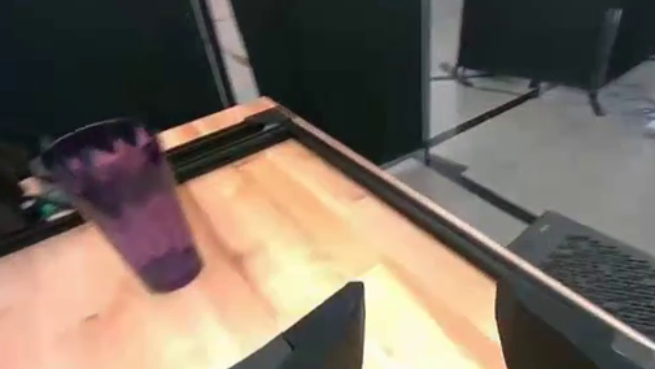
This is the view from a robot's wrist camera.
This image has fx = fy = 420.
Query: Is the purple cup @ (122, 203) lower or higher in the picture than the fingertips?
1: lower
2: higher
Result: 2
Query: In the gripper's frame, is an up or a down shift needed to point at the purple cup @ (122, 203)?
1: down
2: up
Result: 1
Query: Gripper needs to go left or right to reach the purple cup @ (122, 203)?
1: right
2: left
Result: 2
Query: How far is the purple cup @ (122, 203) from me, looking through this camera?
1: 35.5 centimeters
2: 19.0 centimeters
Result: 1
